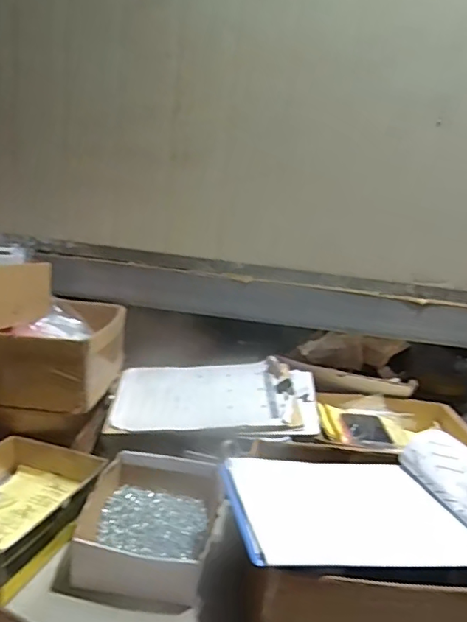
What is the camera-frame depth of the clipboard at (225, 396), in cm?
98.7
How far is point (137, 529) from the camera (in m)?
0.749
